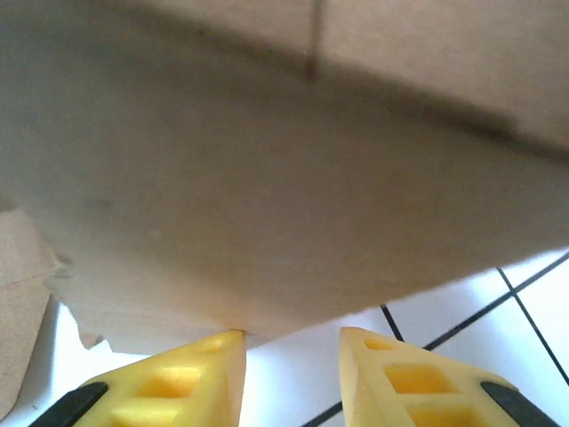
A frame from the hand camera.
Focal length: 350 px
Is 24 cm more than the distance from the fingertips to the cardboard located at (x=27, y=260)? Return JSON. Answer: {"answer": true}
